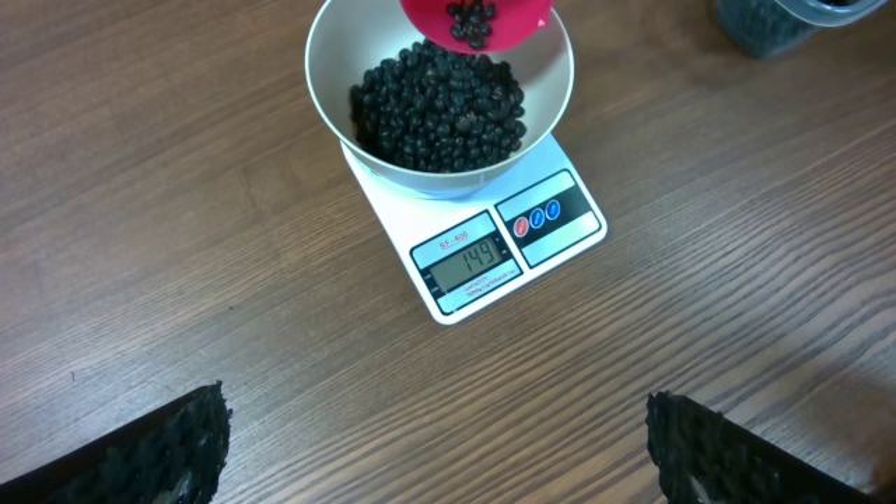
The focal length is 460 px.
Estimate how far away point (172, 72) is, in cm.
38.4
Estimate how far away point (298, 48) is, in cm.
39.7
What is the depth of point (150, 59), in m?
0.386
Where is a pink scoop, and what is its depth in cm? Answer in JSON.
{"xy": [511, 34], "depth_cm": 26.0}
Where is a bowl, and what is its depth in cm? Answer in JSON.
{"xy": [361, 28], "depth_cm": 31.9}
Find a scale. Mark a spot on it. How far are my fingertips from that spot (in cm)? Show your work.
Where the fingertips would meet: pixel (445, 414), depth ~ 9.5 cm
Scale: pixel (483, 240), depth ~ 33.6 cm
Forward = object depth - fingertip depth = 33.6 - 9.5 = 24.1 cm
Right of the fingertips ~ 2.5 cm
Down from the fingertips ~ -4.4 cm
Distance = sqrt(forward**2 + right**2 + down**2) = sqrt(24.1**2 + 2.5**2 + (-4.4)**2) = 24.6 cm
